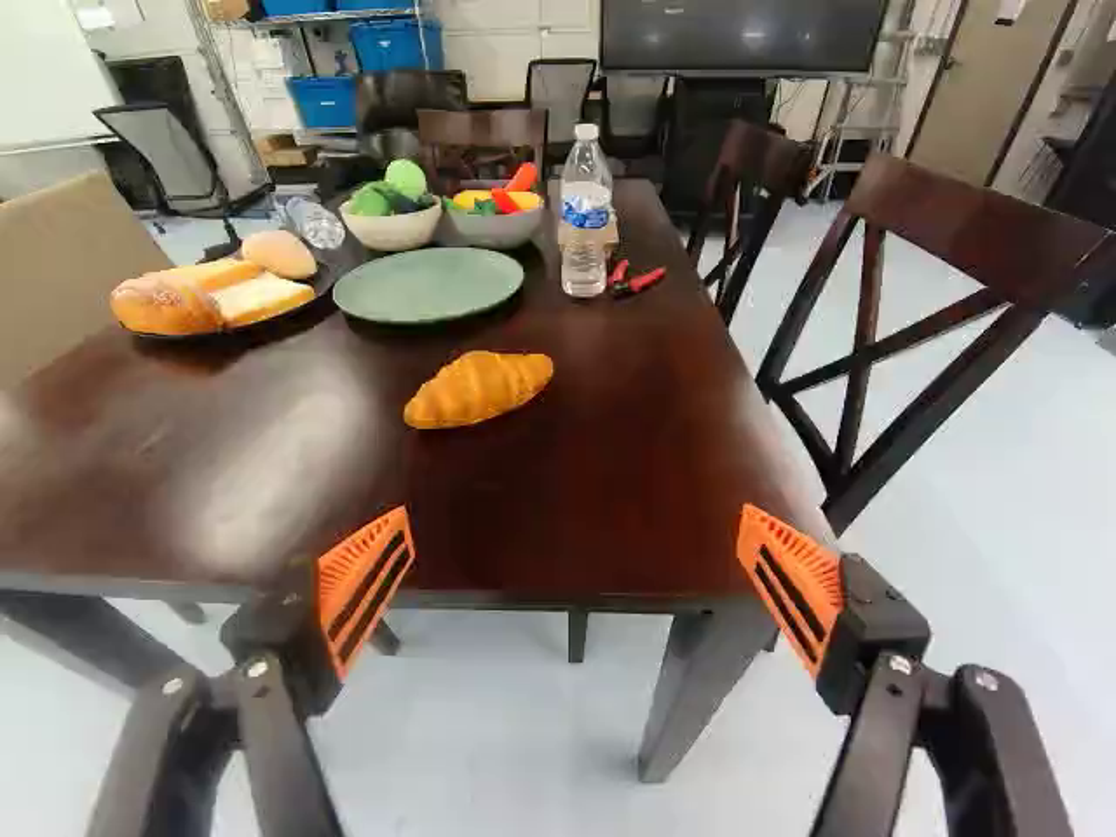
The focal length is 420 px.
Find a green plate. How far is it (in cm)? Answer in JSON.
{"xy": [443, 283], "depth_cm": 58.6}
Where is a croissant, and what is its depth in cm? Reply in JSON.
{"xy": [482, 384], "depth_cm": 35.3}
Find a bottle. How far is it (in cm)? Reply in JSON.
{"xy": [586, 182], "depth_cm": 47.8}
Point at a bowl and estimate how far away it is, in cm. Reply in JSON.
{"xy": [393, 234], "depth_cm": 66.6}
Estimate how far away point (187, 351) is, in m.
0.459
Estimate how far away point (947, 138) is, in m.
3.524
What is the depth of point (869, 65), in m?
2.356
